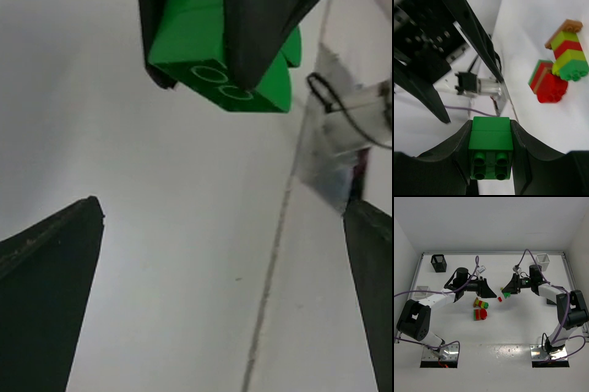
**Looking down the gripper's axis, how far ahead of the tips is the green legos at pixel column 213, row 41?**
46 millimeters

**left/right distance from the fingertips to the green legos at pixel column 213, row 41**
2 millimeters left

